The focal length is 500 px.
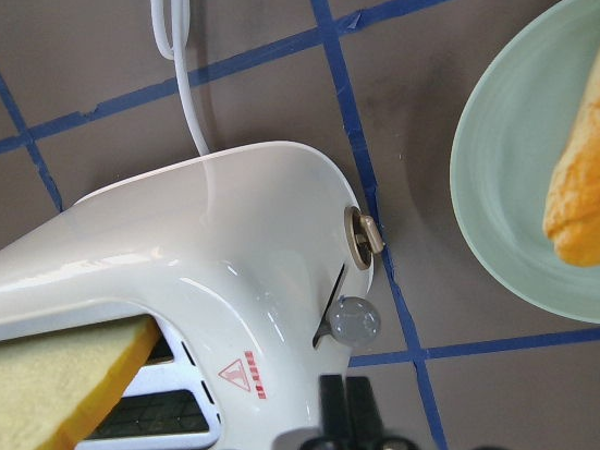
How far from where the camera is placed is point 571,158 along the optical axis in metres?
0.268

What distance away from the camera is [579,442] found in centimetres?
38.1

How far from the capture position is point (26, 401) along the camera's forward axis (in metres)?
0.212

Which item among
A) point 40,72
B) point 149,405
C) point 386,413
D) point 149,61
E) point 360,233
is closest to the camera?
point 149,405

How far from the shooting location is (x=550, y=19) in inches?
10.08

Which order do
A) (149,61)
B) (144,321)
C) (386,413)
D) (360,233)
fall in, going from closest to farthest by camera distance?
(144,321) → (360,233) → (149,61) → (386,413)

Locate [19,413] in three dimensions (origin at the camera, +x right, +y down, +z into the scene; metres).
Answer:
(-0.114, 0.077, 0.207)

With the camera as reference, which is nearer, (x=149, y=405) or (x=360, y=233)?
(x=149, y=405)

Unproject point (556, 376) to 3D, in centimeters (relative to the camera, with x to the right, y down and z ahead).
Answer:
(18.7, 11.0, 36.2)

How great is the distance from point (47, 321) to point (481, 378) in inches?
11.85

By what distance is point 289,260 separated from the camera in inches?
8.87

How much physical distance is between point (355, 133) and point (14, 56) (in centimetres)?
25.1

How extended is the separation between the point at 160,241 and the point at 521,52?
0.693 ft

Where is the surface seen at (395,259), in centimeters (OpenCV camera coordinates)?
(6.8, 2.5, 35.5)

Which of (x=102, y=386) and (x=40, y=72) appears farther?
(x=40, y=72)

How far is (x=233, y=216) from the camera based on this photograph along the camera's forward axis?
0.230 m

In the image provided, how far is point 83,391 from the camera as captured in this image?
0.209 metres

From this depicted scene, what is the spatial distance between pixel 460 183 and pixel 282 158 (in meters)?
0.109

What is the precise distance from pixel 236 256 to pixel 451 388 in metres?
0.255

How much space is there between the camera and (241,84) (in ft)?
1.082

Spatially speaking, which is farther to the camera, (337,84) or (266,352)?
(337,84)

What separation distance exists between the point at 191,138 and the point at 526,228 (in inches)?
9.16

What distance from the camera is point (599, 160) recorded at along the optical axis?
255mm
